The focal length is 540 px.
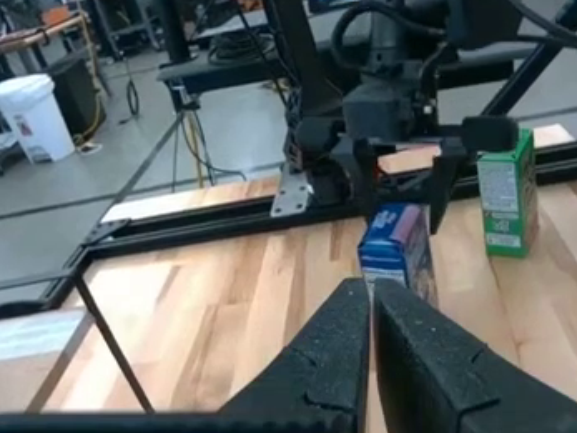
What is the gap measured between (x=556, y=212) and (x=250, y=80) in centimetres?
71.5

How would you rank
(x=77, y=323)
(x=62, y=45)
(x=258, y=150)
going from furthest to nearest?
(x=62, y=45) → (x=258, y=150) → (x=77, y=323)

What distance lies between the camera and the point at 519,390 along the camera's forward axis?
6.1 cm

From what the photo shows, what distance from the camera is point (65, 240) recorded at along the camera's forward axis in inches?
115.01

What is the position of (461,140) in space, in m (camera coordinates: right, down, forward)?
(0.139, -0.061, 0.423)

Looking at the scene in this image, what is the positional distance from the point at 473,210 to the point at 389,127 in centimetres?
30.8

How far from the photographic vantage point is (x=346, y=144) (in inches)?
18.78

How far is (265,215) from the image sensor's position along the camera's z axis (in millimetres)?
772

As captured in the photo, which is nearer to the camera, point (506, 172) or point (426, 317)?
point (426, 317)

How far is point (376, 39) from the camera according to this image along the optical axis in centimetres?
44.1

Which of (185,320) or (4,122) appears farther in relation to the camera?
(4,122)

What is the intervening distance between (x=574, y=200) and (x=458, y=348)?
651 millimetres

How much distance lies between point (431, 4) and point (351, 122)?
0.10m

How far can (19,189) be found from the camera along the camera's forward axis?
3.80 metres

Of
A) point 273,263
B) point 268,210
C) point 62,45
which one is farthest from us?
point 62,45

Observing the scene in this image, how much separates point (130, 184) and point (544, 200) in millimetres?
3026

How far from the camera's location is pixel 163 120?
4.39m

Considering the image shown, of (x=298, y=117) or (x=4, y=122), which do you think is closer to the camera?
(x=298, y=117)

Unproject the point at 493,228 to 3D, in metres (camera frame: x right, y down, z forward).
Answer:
(0.219, 0.013, 0.565)

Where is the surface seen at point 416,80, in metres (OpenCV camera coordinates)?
(0.100, -0.106, 0.414)

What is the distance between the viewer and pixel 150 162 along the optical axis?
3.63 m

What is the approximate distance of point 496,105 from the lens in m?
0.64

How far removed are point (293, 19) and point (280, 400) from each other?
0.63 m
